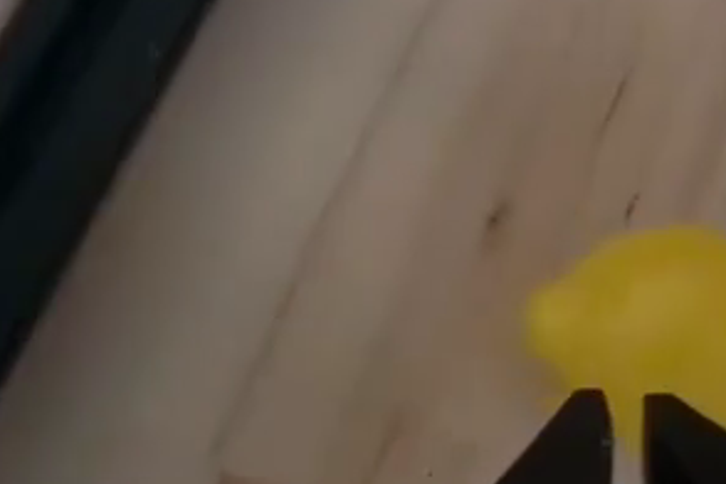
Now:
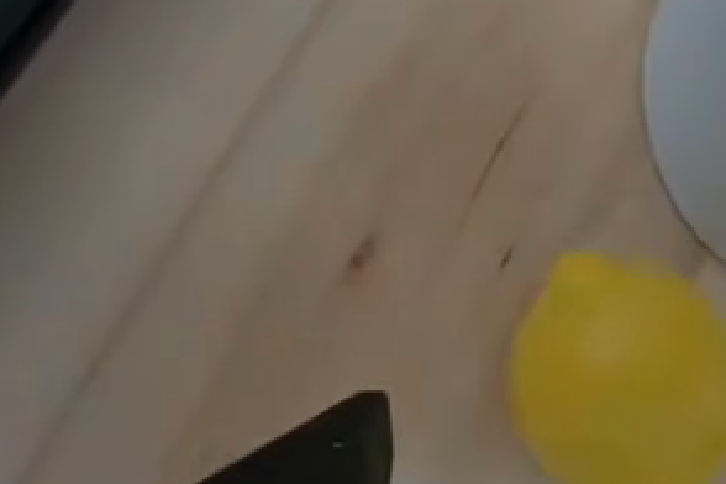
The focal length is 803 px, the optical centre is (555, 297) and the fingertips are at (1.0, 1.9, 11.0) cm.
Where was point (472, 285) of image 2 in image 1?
[600, 234]
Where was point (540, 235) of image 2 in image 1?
[660, 185]
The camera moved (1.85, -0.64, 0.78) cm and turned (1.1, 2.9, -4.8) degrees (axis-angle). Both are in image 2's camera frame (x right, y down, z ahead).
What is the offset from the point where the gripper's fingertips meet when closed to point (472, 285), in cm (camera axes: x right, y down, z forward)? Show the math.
Same point in image 1: (600, 234)
Lens distortion: small
Without the rotation = (600, 234) rotated by (-1.1, -2.9, 4.8) degrees = (564, 252)
Parallax in x = 564 - 472 = 92 px
Pixels from centre = 564 - 555 = 9 px
Depth = (focal length · move right - pixels from centre · move ahead) / parallax = (803 · 1.85 - 9 · 0.78) / 92 = (1485.55 - 7.02) / 92 = 1478.53 / 92 = 16.1 cm
Right of the camera = (x - centre x) · depth / focal length = (472 - 555) · 16.1 / 803 = -1.7 cm
Down from the camera = (y - centre y) · depth / focal length = (285 - 297) · 16.1 / 803 = -0.2 cm
From the fingertips = (right, down, depth) - fingertips = (-1.7, -0.2, 16.1) - (1.0, 1.9, 11.0) = (-2.7, -2.1, 5.1) cm
Between the fingers? no
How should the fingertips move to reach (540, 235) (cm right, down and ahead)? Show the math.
Same point in image 1: (660, 185)
Lens distortion: small
Without the rotation = (660, 185) rotated by (-1.1, -2.9, 4.8) degrees = (627, 209)
Parallax in x = 627 - 540 = 87 px
Pixels from centre = 627 - 555 = 72 px
Depth = (focal length · move right - pixels from centre · move ahead) / parallax = (803 · 1.85 - 72 · 0.78) / 87 = (1485.55 - 56.16) / 87 = 1429.39 / 87 = 16.4 cm
Right of the camera = (x - centre x) · depth / focal length = (540 - 555) · 16.4 / 803 = -0.3 cm
Down from the camera = (y - centre y) · depth / focal length = (235 - 297) · 16.4 / 803 = -1.3 cm
From the fingertips = (right, down, depth) - fingertips = (-0.3, -1.3, 16.4) - (1.0, 1.9, 11.0) = (-1.3, -3.2, 5.4) cm
Between the fingers? no
